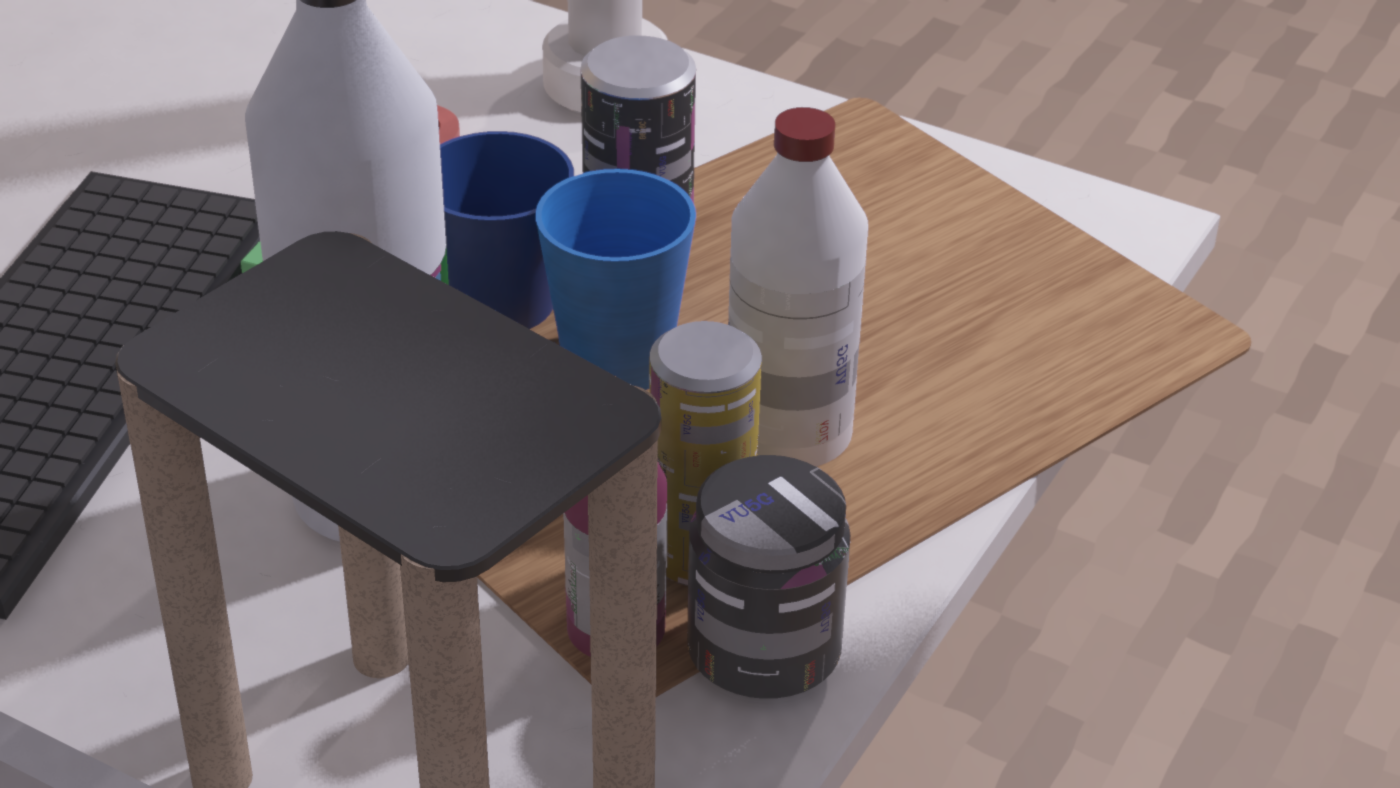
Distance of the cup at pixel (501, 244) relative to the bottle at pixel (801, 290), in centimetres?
Around 19.5 cm.
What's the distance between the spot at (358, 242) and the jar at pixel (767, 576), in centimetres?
Around 24.0 cm.
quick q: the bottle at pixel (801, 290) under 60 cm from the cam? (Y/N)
N.
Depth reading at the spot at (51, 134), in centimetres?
Around 147.9 cm.
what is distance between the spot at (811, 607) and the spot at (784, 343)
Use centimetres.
Around 16.9 cm.
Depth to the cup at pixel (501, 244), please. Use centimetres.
Around 126.8 cm.
